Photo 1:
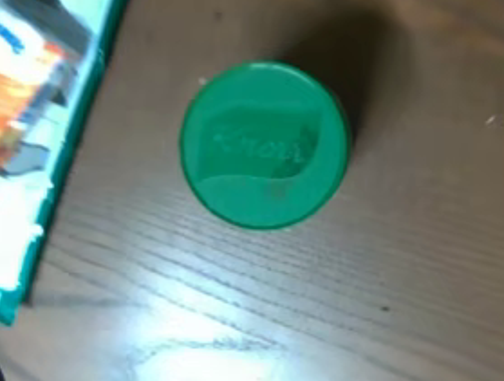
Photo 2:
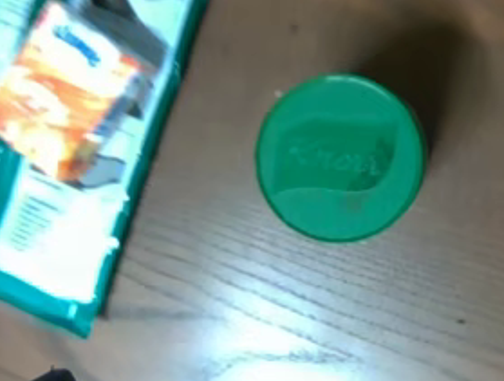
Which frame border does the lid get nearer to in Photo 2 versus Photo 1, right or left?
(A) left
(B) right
(B)
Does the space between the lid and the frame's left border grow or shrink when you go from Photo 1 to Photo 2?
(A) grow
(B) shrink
(A)
